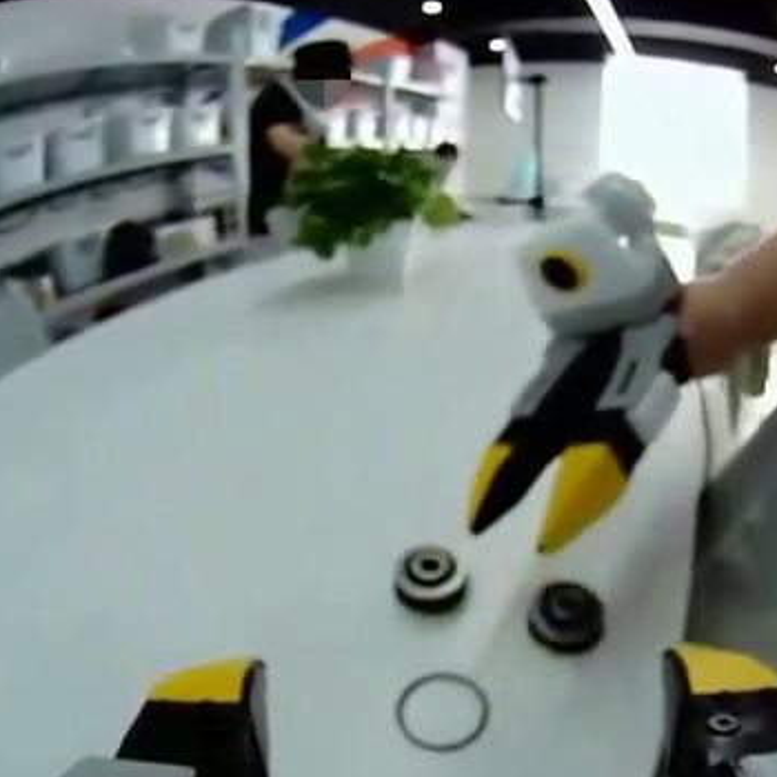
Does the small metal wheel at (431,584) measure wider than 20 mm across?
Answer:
yep
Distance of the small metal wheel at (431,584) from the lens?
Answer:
25.3 cm
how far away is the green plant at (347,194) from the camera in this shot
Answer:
74.5 cm
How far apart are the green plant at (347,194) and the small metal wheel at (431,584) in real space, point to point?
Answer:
73.9 cm
